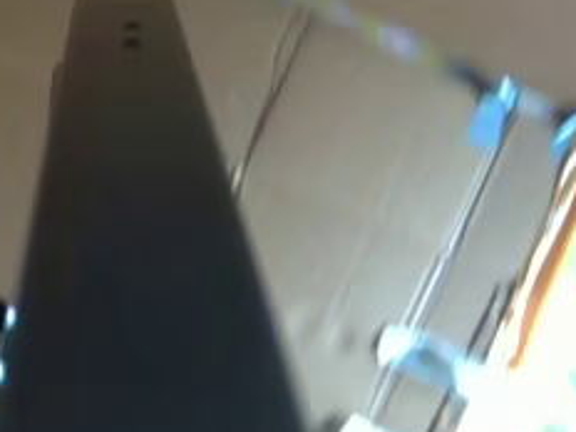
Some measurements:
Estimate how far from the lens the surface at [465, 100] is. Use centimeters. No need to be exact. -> ~113 centimetres
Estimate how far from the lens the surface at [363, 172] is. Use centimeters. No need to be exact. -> ~109 centimetres
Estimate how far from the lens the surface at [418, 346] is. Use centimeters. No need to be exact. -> ~115 centimetres
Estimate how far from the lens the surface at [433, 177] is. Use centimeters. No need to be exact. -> ~113 centimetres
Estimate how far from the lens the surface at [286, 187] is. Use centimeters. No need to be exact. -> ~106 centimetres
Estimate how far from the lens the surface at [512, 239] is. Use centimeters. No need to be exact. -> ~118 centimetres
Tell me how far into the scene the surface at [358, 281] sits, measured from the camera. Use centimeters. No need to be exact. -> ~111 centimetres
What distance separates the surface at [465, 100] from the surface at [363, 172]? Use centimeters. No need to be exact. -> ~16 centimetres
